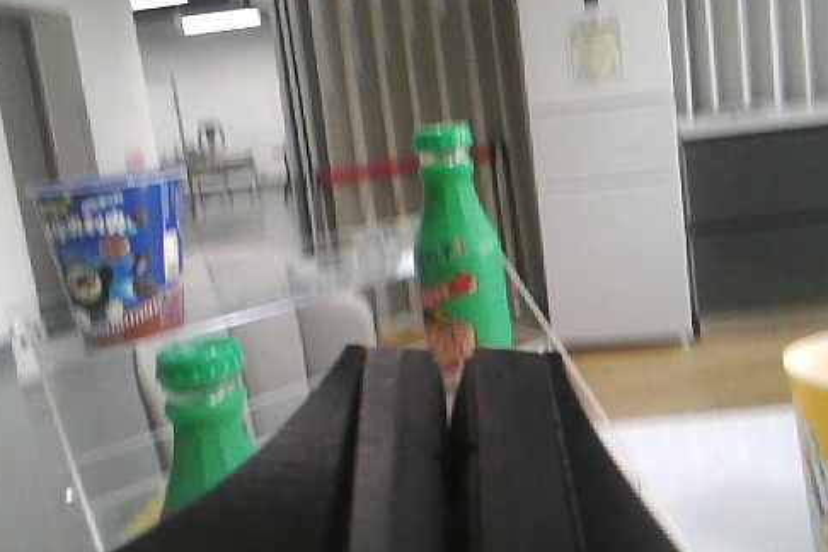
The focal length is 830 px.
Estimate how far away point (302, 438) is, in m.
0.089
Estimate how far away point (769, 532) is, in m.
0.741
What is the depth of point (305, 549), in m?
0.071
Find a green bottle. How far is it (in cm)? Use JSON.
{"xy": [457, 247], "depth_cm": 57.0}
